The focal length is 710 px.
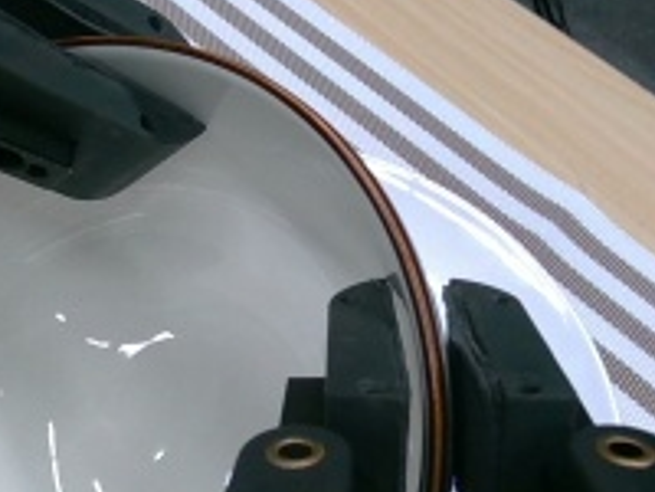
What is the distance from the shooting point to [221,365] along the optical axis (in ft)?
0.438

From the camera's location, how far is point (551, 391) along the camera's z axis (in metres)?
0.065

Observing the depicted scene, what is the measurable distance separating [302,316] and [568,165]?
0.753ft

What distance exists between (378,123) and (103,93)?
213 millimetres

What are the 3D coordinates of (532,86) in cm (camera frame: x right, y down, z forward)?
(10.1, -7.8, 35.2)

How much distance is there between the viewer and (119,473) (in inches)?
5.16

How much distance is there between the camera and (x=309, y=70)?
1.062 ft

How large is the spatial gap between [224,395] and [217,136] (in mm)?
51

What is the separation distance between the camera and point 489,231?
0.844ft

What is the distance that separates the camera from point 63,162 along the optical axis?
0.106 m

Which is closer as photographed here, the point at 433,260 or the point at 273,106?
the point at 273,106

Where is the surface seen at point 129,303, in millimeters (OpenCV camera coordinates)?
(-37, 11, 135)

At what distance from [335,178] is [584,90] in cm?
30.1

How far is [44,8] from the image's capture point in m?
0.113

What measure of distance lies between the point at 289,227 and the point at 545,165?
0.737ft

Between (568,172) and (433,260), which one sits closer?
(433,260)

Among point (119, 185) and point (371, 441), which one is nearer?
point (371, 441)

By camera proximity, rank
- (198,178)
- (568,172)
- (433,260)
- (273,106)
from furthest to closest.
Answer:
(568,172) > (433,260) > (198,178) > (273,106)

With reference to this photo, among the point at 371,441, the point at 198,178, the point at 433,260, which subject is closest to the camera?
the point at 371,441

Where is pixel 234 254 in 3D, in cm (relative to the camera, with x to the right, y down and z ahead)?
(-1.7, 0.2, 12.8)

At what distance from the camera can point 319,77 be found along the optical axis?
32.2 cm

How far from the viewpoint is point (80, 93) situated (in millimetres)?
105

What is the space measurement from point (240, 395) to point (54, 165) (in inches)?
2.07
